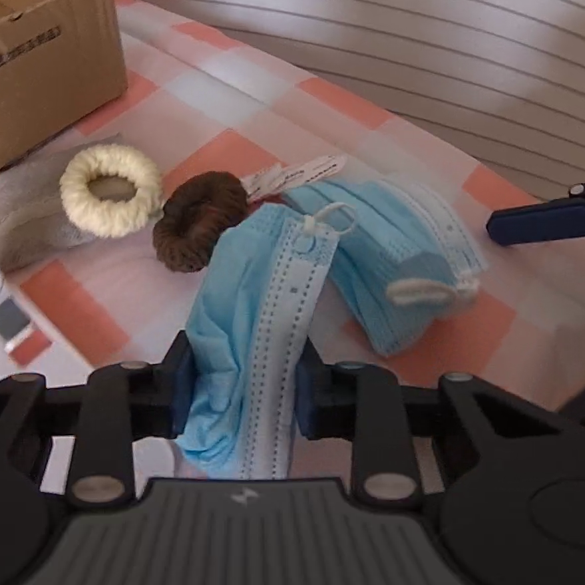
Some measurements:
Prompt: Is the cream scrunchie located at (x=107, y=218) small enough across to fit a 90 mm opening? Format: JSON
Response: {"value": true}

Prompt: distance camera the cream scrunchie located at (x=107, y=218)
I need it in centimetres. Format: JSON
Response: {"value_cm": 18.9}

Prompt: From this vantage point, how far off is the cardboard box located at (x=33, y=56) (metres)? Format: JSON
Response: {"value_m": 0.214}

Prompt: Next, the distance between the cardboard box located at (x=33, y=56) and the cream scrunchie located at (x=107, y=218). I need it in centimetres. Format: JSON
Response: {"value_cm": 9.5}

